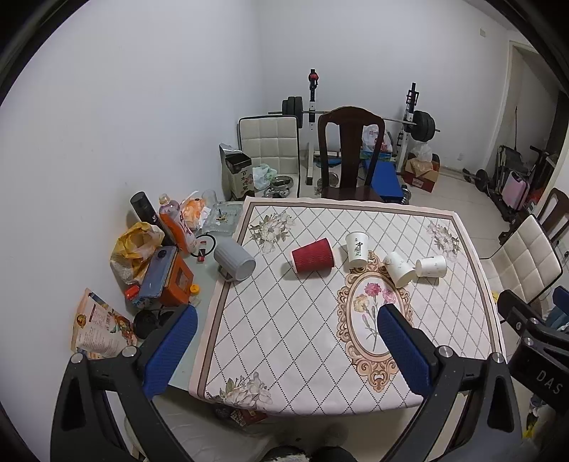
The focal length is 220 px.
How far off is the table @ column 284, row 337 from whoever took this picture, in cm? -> Around 49.1 cm.
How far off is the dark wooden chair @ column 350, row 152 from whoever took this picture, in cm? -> Around 122.9 cm.
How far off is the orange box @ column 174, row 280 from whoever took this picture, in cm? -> Around 50.1 cm.
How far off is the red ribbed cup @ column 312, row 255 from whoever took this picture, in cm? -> Around 56.6 cm.
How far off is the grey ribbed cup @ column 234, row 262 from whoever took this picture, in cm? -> Around 55.9 cm.
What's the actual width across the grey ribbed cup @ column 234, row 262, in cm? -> About 8.0 cm.
